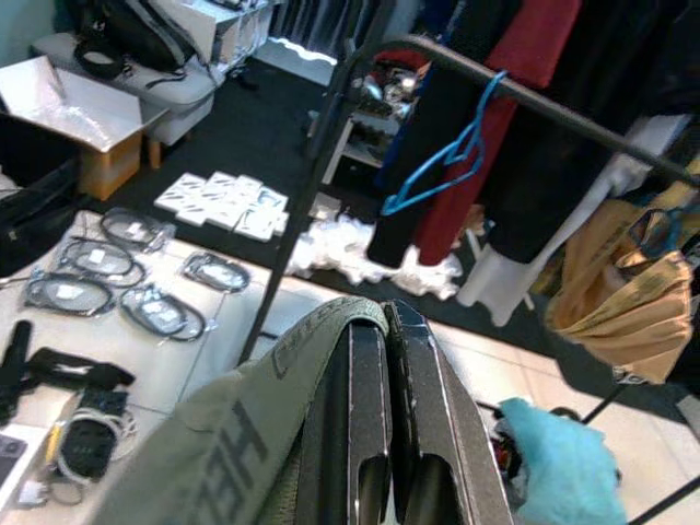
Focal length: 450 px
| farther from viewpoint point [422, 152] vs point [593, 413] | Point [593, 413] |
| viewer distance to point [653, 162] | 61.4 centimetres |
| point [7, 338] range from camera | 88.1 centimetres |
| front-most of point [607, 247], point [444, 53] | Point [444, 53] |
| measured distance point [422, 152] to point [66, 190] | 92.3 centimetres |
